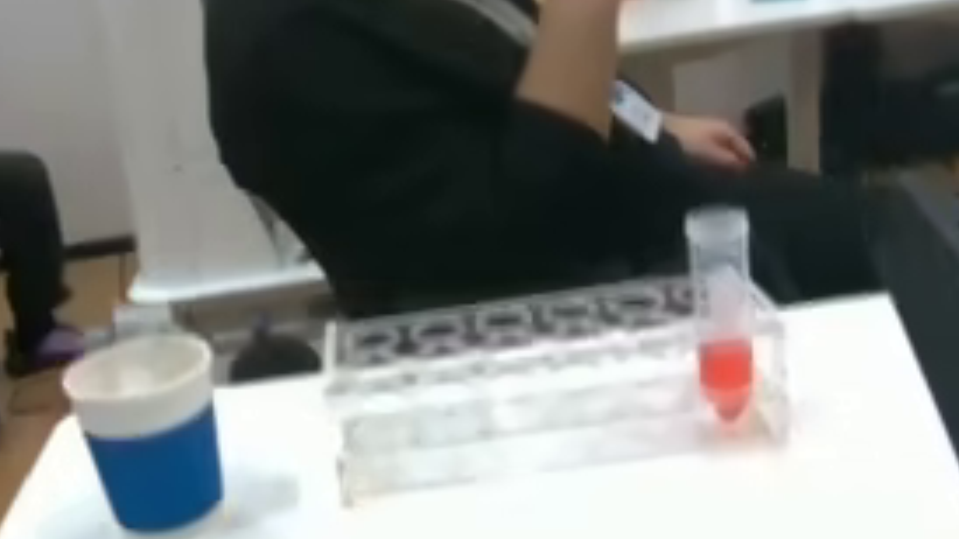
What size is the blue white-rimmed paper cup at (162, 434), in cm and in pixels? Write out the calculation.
Actual span: about 10.4 cm
Edges: (127, 340), (195, 521)
Apparent span = sqrt((195 - 127)^2 + (521 - 340)^2) = 193 px
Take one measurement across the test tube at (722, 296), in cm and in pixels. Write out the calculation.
Actual span: about 11.2 cm
Edges: (716, 207), (731, 420)
Apparent span = sqrt((731 - 716)^2 + (420 - 207)^2) = 214 px
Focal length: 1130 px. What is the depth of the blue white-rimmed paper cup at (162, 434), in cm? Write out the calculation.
Depth = focal length * actual span / apparent span = 1130 * 10.4 / 193 = 60.9 cm
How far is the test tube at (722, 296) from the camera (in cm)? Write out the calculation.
Depth = focal length * actual span / apparent span = 1130 * 11.2 / 214 = 59.1 cm
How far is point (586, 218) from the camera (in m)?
0.99
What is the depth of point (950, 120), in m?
3.19
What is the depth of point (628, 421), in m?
0.61
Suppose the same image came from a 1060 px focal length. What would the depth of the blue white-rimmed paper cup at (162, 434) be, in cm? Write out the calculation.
Depth = focal length * actual span / apparent span = 1060 * 10.4 / 193 = 57.1 cm
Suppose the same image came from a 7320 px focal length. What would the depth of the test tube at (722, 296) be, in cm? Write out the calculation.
Depth = focal length * actual span / apparent span = 7320 * 11.2 / 214 = 383.1 cm
